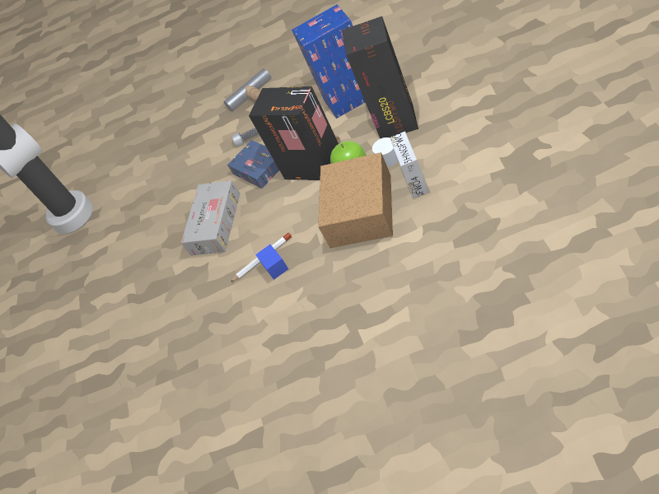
**Question:** Let me know the depth of the block seen at [272, 262]. A rough figure will do.
**Answer:** Seen from the camera, the block seen at [272, 262] lies at a depth of 1.3 metres.

**Question:** Where along the depth axis is the bolt seen at [244, 137], counting from the camera? A rough figure will do.
**Answer:** The bolt seen at [244, 137] is at a depth of 1.6 metres.

**Question:** Which one's nearer, the spot at pixel [453, 295] or the spot at pixel [249, 129]?
**Answer:** Between the spot at pixel [249, 129] and the spot at pixel [453, 295], the nearer to the camera turns out to be the spot at pixel [453, 295].

